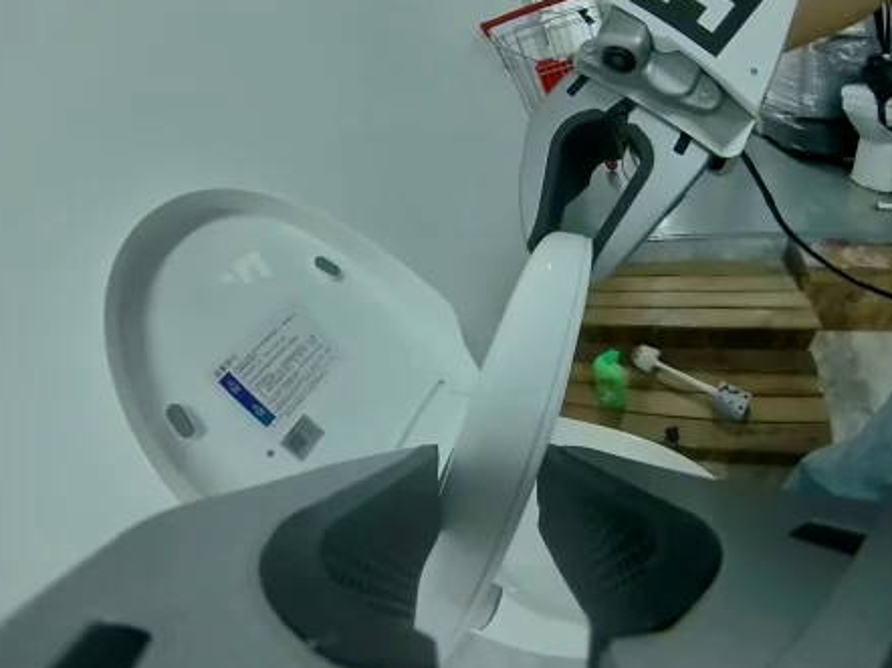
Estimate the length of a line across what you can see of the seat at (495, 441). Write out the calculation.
Actual size ≈ 2.7 cm
Edges: (461, 430), (542, 457)
Size in the image = √((542 − 461)² + (457 − 430)²) = 85 px
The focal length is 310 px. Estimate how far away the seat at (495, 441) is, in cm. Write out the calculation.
Depth = focal length × actual size / size in the image = 310 × 2.7 / 85 = 9.8 cm
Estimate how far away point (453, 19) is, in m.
0.757
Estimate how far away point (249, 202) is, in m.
0.317
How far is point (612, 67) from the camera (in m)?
0.127
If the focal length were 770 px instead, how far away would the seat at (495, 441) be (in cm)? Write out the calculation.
Depth = focal length × actual size / size in the image = 770 × 2.7 / 85 = 24.5 cm
